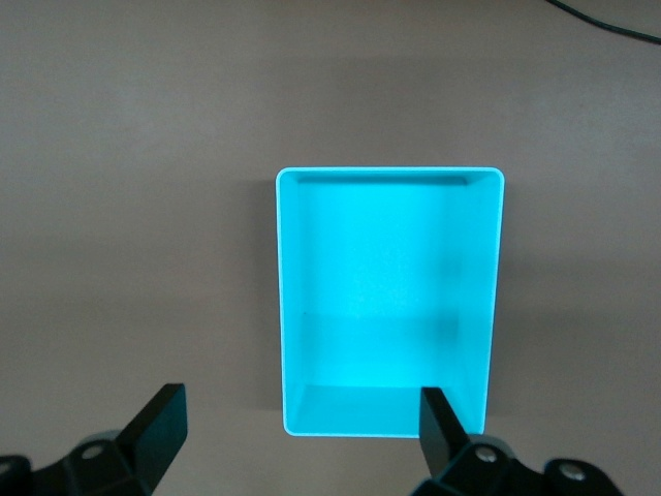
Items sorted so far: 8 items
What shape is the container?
Roughly rectangular with rounded corners
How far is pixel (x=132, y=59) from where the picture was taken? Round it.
The camera depth at pixel (x=132, y=59) is 50 centimeters.
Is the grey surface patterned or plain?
Plain, with soft shadows
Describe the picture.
An empty bright blue plastic tray sits on a plain grey surface, with black gripper fingers at the bottom and a dark cable in the top right corner.
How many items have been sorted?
8 items
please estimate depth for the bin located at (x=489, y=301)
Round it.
The range from the camera to the bin located at (x=489, y=301) is 43 centimeters.
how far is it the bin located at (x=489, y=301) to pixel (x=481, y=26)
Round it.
The direct distance between the bin located at (x=489, y=301) and pixel (x=481, y=26) works out to 33 centimeters.
